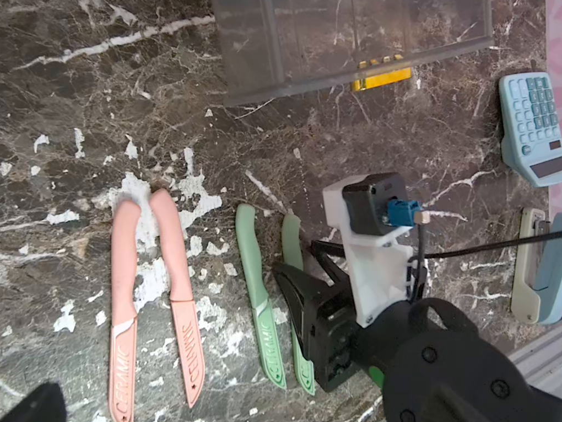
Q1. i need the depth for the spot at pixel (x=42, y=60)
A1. 0.234 metres

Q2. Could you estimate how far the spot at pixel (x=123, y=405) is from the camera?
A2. 0.277 metres

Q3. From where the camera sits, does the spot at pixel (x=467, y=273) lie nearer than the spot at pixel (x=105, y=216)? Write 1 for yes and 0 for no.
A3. 0

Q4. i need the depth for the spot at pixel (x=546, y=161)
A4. 0.553 metres

